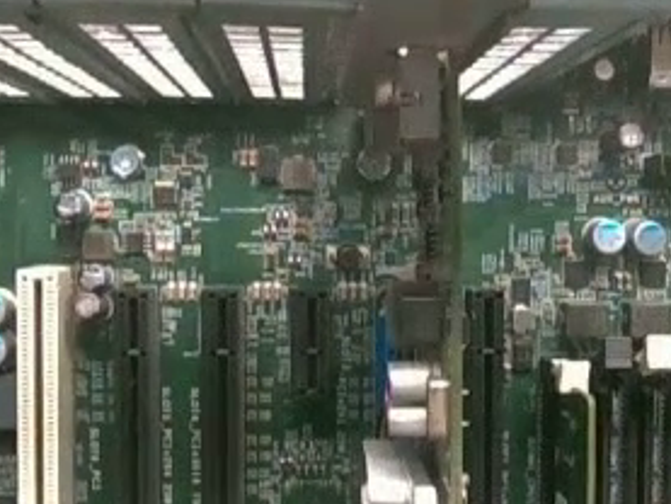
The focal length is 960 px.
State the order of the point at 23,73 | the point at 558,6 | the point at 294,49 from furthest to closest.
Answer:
1. the point at 23,73
2. the point at 294,49
3. the point at 558,6

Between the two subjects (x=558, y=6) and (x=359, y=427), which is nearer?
(x=558, y=6)

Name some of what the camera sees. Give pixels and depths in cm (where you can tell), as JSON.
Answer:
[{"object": "edge-on gpu", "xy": [427, 439]}, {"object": "motherboard", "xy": [284, 226], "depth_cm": 22.9}]

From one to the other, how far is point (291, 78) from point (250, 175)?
4.7 centimetres

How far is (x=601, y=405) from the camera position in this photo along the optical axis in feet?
0.74

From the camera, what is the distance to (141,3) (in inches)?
4.74

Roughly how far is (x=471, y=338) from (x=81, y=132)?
0.10 m

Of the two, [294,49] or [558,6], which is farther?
[294,49]

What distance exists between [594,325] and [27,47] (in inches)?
5.59

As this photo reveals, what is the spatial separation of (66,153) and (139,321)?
1.72 inches

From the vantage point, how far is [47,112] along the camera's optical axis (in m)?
0.23

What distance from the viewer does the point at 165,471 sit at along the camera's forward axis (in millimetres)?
229

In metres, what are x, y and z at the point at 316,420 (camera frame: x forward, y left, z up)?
(0.230, 0.005, -0.040)

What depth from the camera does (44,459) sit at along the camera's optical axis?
8.53 inches

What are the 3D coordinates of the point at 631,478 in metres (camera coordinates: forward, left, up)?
(0.230, -0.071, -0.055)

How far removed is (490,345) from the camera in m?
0.23

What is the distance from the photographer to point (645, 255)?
22.9 cm

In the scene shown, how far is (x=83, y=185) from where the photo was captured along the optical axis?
0.23m
